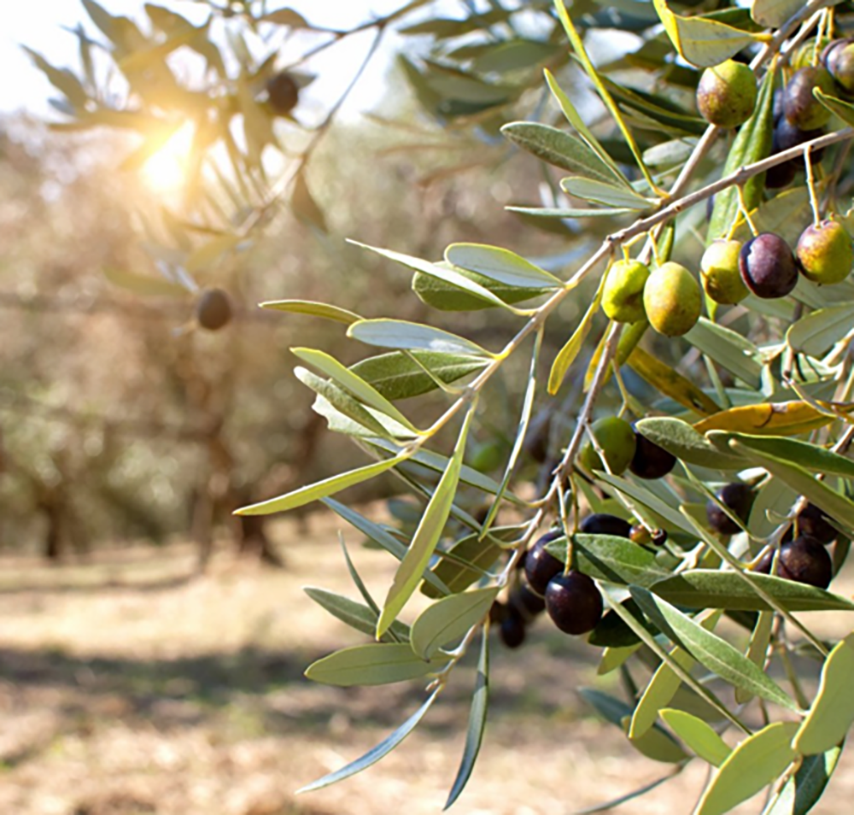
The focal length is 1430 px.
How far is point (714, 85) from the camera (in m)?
0.41
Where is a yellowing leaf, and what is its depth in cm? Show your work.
Position in the image: (768, 419)
Edge pixels: (694, 425), (851, 408)
Size in pixels = √((851 - 694)² + (425 - 408)²) = 158 px
Physical size ≈ 4.3 cm
Depth = focal length × physical size / size in pixels = 1430 × 4.3 / 158 = 38.9 cm
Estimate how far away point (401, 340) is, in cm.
39.1
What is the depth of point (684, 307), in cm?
38.6
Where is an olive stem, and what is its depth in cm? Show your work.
Position in the image: (811, 188)
Edge pixels: (805, 147), (817, 225)
Size in pixels = √((817 - 805)² + (225 - 147)²) = 79 px
Physical size ≈ 2.1 cm
Depth = focal length × physical size / size in pixels = 1430 × 2.1 / 79 = 38.0 cm
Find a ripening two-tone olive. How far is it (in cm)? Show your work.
Position in the image: (672, 300)
Edge pixels: (669, 261), (675, 336)
Size in pixels = √((675 - 669)² + (336 - 261)²) = 75 px
Physical size ≈ 2.0 cm
Depth = focal length × physical size / size in pixels = 1430 × 2.0 / 75 = 38.1 cm
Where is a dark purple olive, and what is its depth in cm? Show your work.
Position in the image: (768, 266)
Edge pixels: (757, 235), (779, 296)
Size in pixels = √((779 - 757)² + (296 - 235)²) = 65 px
Physical size ≈ 1.8 cm
Depth = focal length × physical size / size in pixels = 1430 × 1.8 / 65 = 39.6 cm
